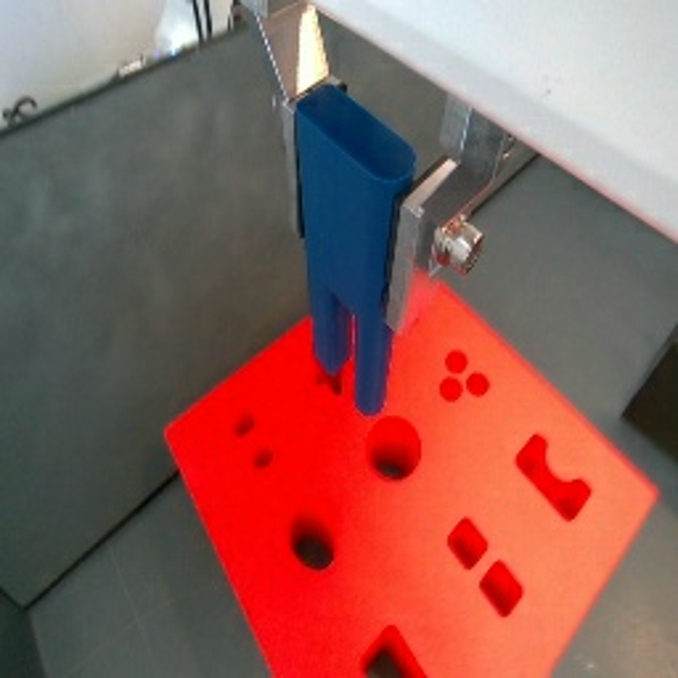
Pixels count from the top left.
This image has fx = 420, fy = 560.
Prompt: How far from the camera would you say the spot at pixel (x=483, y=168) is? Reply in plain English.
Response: The spot at pixel (x=483, y=168) appears at a camera distance of 10.2 cm.

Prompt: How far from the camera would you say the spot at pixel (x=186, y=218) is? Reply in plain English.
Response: The spot at pixel (x=186, y=218) appears at a camera distance of 32.0 cm.

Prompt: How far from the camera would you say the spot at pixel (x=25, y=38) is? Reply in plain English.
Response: The spot at pixel (x=25, y=38) appears at a camera distance of 63.6 cm.

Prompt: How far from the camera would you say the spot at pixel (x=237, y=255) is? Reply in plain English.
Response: The spot at pixel (x=237, y=255) appears at a camera distance of 34.0 cm.

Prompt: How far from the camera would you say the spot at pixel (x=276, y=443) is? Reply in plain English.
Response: The spot at pixel (x=276, y=443) appears at a camera distance of 27.9 cm.

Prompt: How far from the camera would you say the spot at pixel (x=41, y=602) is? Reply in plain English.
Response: The spot at pixel (x=41, y=602) appears at a camera distance of 28.0 cm.

